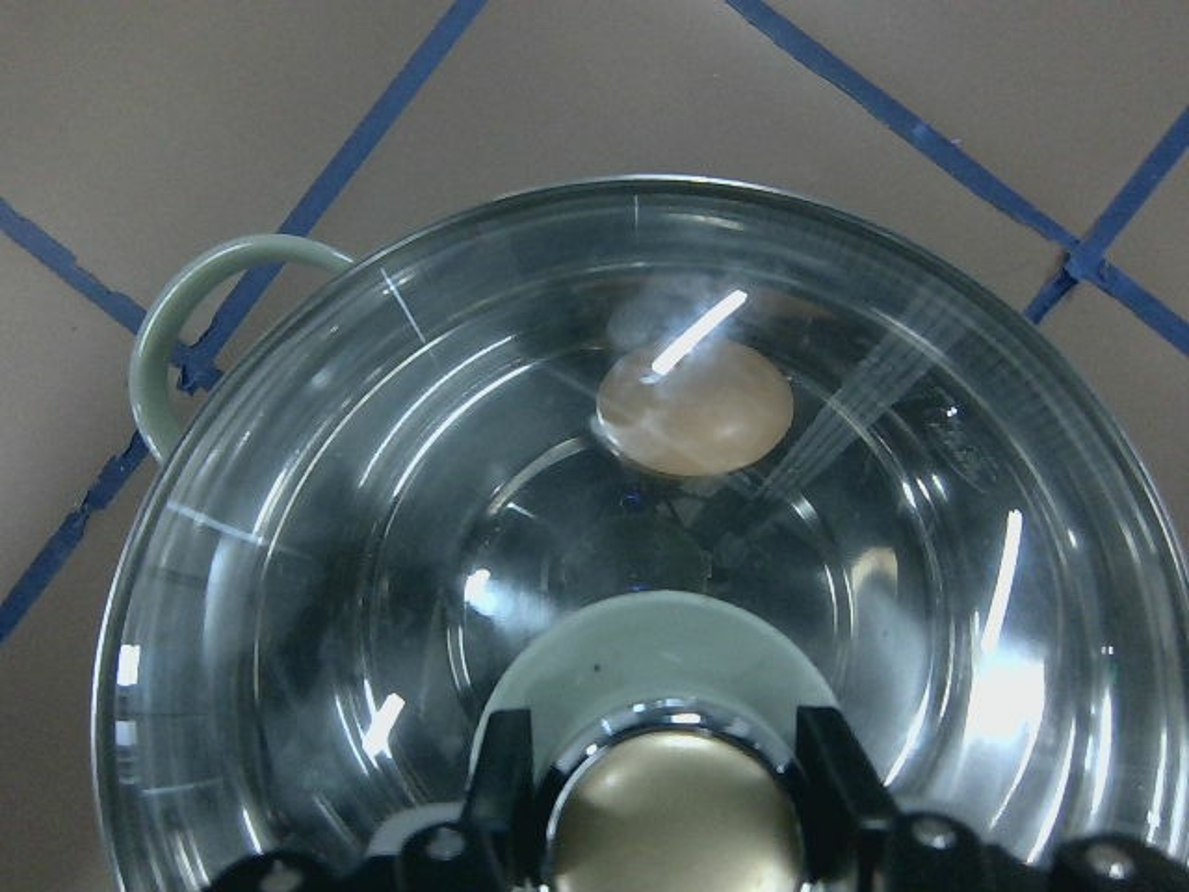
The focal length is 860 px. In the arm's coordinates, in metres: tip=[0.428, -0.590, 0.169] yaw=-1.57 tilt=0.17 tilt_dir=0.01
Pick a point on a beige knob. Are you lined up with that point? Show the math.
Beige knob: pixel (669, 818)
Where the gripper would land: (661, 757)
Gap right in the picture ~ -0.001 m
Gap up in the picture ~ -0.002 m
Picture right, in the arm's axes = (cos(yaw), sin(yaw)) = (cos(-1.57), sin(-1.57)) = (0.001, -1.000)
Picture up, in the arm's axes = (-sin(yaw), cos(yaw)) = (1.000, 0.001)
Move = gap right * picture right + gap up * picture up = -0.001 * (0.001, -1.000) + (-0.002) * (1.000, 0.001) = (-0.002, 0.001) m
Target = tip + move = (0.428, -0.590) + (-0.002, 0.001) = (0.426, -0.589) m
Length of the move = sqrt((-0.002)**2 + 0.001**2) = 0.002 m
Lined up (within 0.02 m)? 0.002 < 0.02, so yes
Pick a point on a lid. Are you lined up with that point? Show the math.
Lid: pixel (335, 560)
Where the gripper would land: (661, 757)
Gap right in the picture ~ -0.084 m
Gap up in the picture ~ 0.033 m
Picture right, in the arm's axes = (cos(yaw), sin(yaw)) = (cos(-1.57), sin(-1.57)) = (0.001, -1.000)
Picture up, in the arm's axes = (-sin(yaw), cos(yaw)) = (1.000, 0.001)
Move = gap right * picture right + gap up * picture up = -0.084 * (0.001, -1.000) + 0.033 * (1.000, 0.001) = (0.033, 0.084) m
Target = tip + move = (0.428, -0.590) + (0.033, 0.084) = (0.461, -0.506) m
Length of the move = sqrt(0.033**2 + 0.084**2) = 0.090 m
Lined up (within 0.02 m)? 0.090 >= 0.02, so no
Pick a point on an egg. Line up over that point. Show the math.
Egg: pixel (692, 406)
Where the gripper would land: (661, 757)
Gap right in the picture ~ 0.017 m
Gap up in the picture ~ 0.075 m
Picture right, in the arm's axes = (cos(yaw), sin(yaw)) = (cos(-1.57), sin(-1.57)) = (0.001, -1.000)
Picture up, in the arm's axes = (-sin(yaw), cos(yaw)) = (1.000, 0.001)
Move = gap right * picture right + gap up * picture up = 0.017 * (0.001, -1.000) + 0.075 * (1.000, 0.001) = (0.075, -0.017) m
Target = tip + move = (0.428, -0.590) + (0.075, -0.017) = (0.503, -0.607) m
Length of the move = sqrt(0.075**2 + (-0.017)**2) = 0.077 m
Lined up to begin with (within 0.02 m)? 0.077 >= 0.02, so no
